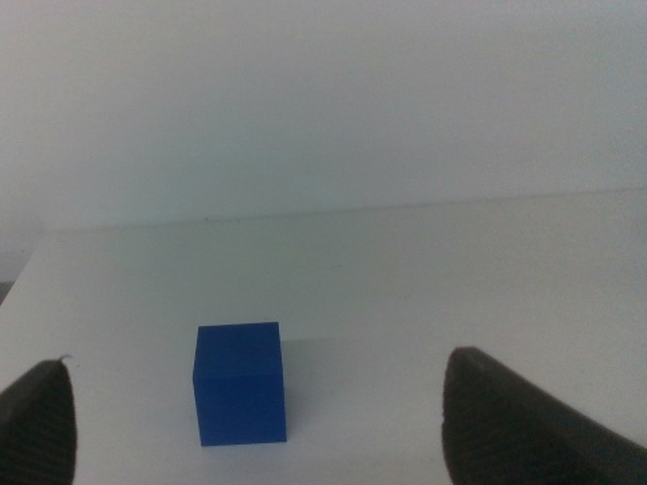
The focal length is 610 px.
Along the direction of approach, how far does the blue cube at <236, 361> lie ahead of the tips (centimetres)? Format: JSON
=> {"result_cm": 20.0}
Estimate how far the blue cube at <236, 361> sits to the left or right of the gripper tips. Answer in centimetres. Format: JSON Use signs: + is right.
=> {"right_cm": -0.5}
